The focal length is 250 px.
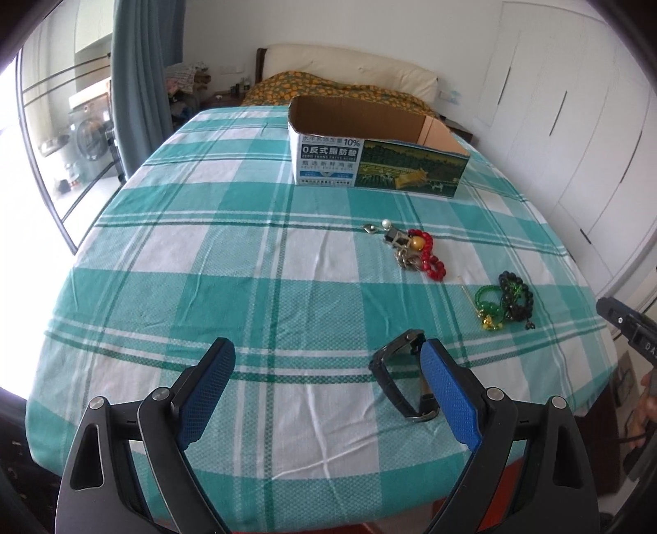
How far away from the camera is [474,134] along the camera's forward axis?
2228 mm

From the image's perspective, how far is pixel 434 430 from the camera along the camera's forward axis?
15.9 centimetres

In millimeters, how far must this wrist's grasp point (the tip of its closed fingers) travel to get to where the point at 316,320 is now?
85

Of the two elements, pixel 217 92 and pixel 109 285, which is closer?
pixel 109 285

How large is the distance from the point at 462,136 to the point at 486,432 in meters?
2.898

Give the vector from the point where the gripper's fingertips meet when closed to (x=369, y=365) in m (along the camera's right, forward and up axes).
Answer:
(0.033, 0.051, -0.036)

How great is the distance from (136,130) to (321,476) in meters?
1.919

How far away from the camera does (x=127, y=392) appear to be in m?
0.141

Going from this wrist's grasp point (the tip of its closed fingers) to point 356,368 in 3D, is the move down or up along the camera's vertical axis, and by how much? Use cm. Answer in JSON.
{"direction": "down", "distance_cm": 4.2}

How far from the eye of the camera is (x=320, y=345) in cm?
20.0

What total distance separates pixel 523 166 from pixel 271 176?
95.05 inches

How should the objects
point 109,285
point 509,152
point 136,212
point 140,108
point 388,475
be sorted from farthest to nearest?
point 509,152 → point 140,108 → point 136,212 → point 109,285 → point 388,475

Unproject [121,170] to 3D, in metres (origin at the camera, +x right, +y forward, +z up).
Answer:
(-1.503, 1.293, 0.745)

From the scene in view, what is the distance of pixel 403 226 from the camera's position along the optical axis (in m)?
0.318

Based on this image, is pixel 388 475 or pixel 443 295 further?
pixel 443 295

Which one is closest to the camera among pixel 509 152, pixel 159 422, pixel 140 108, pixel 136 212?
pixel 159 422

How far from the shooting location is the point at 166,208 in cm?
28.8

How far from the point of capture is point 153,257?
0.764 ft

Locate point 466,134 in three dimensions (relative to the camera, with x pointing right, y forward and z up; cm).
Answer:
(149.2, 210.6, 145.8)

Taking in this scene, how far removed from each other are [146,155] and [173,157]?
4.701 ft

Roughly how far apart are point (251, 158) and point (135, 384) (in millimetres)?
379

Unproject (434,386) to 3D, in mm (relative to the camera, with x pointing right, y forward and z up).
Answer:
(46, 93, -48)

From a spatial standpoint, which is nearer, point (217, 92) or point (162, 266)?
point (162, 266)

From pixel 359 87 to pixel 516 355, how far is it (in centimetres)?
231.5

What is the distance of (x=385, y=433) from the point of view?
0.516 ft

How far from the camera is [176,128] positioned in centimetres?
158.1

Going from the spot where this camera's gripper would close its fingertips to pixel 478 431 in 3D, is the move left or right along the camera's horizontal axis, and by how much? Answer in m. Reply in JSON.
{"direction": "right", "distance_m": 0.046}
